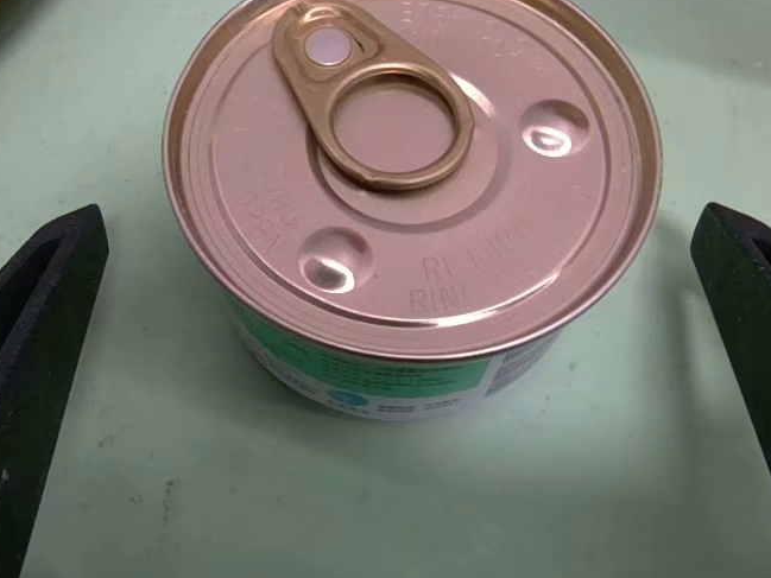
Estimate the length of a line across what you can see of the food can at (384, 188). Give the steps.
Real span ≈ 6.4 cm
Edges: (219, 280), (624, 55)
Span in the image = sqrt((624 - 219)^2 + (280 - 55)^2) = 463 px
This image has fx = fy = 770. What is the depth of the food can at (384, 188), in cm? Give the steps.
Distance = focal length * real span / span in the image = 770 * 6.4 / 463 = 10.6 cm
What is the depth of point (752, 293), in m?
0.100
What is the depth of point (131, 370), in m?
0.129
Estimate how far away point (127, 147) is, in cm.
15.0
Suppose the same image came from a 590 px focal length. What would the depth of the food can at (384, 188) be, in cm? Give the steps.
Distance = focal length * real span / span in the image = 590 * 6.4 / 463 = 8.2 cm
